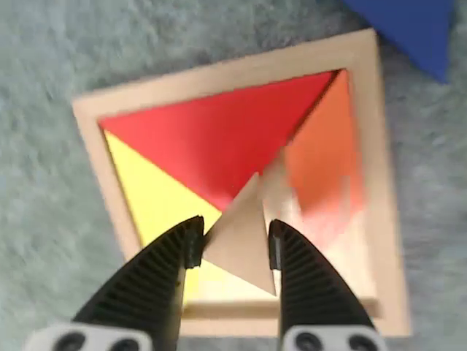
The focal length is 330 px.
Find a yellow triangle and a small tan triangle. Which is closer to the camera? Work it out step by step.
Yellow triangle: at (159, 201), depth ≈ 15.5 cm
Small tan triangle: at (244, 212), depth ≈ 11.7 cm
Comparison: 11.7 < 15.5
Closer: small tan triangle
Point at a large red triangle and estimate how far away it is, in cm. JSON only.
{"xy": [211, 142], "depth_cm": 13.3}
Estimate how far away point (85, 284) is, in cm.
19.7
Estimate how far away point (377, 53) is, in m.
0.115
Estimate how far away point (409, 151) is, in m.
0.123
